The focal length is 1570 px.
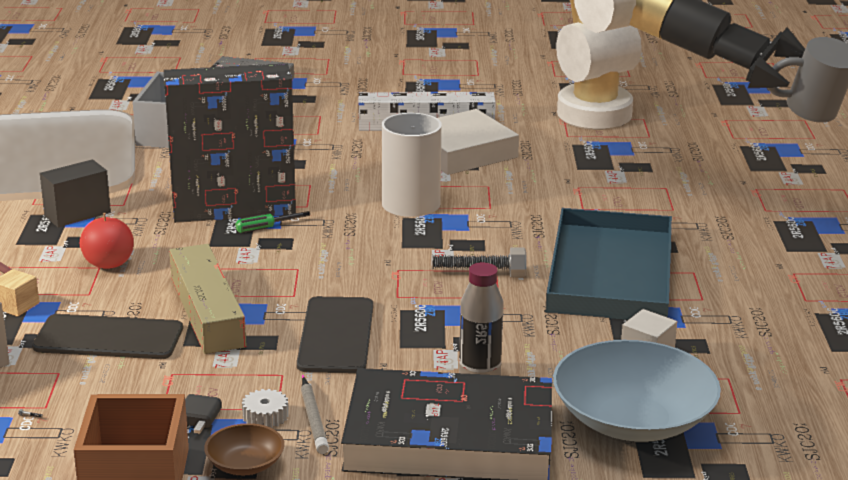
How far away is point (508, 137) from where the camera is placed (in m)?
2.19

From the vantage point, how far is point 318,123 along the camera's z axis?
7.614ft

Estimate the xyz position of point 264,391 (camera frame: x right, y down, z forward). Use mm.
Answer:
(-167, 158, 1637)

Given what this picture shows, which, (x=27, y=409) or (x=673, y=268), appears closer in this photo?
(x=27, y=409)

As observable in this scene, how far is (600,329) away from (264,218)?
474 millimetres

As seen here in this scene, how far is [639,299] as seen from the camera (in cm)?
185.1

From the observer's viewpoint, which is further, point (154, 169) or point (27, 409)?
point (154, 169)

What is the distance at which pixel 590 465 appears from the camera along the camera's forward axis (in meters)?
1.56

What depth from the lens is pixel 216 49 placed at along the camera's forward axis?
259.4 centimetres

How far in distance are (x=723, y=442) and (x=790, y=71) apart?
109.1 cm

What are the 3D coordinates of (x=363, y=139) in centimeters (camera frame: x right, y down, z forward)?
(-8.8, -14.5, 227.0)

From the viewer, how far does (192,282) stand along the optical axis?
179.9 cm

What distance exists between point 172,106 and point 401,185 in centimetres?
30.9

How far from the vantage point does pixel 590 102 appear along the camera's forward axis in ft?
7.59

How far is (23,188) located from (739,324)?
96.3 centimetres

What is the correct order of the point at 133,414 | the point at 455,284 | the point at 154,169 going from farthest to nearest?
the point at 154,169
the point at 455,284
the point at 133,414

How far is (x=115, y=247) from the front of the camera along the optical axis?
188.0 centimetres
